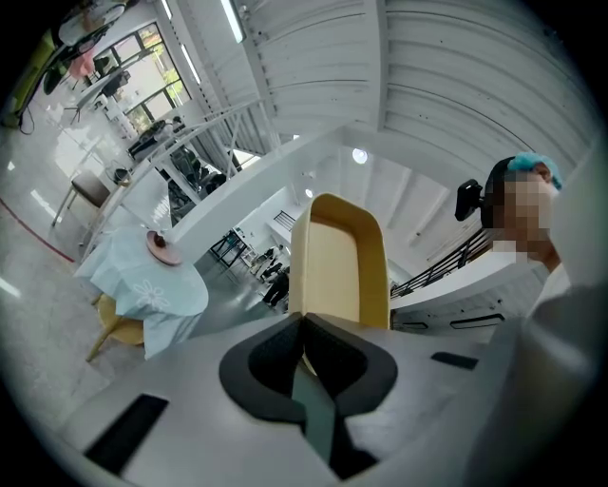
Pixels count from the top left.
Depth of point (x=351, y=126) minus depth of point (x=325, y=221), in meters? 1.15 metres
Please give distance of point (x=310, y=118) from point (x=434, y=208). [meters] 5.40 metres
How far is point (x=310, y=118) from where the picture was taken, in meters? 1.78 metres
